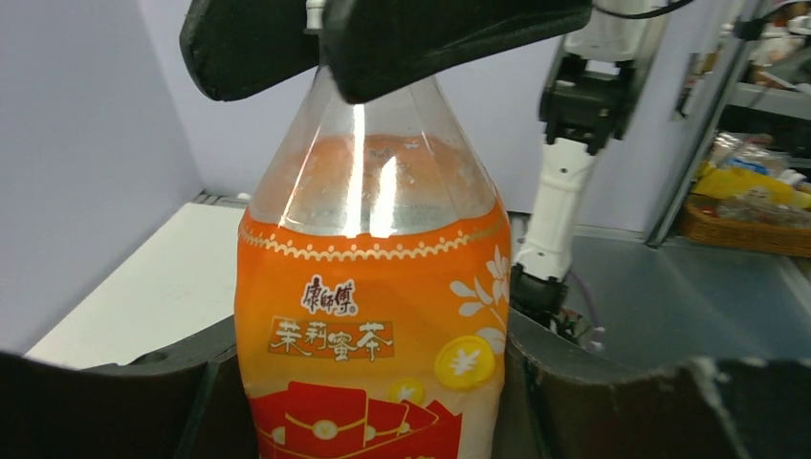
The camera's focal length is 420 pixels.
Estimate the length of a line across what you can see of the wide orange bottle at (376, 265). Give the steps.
Physical size ~ 5.6 cm
Edge pixels: (238, 259), (508, 272)
Size in pixels = sqrt((508 - 238)**2 + (272 - 259)**2) = 270 px
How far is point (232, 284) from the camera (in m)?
0.76
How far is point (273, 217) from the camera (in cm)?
8.0
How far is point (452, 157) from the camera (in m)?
0.09
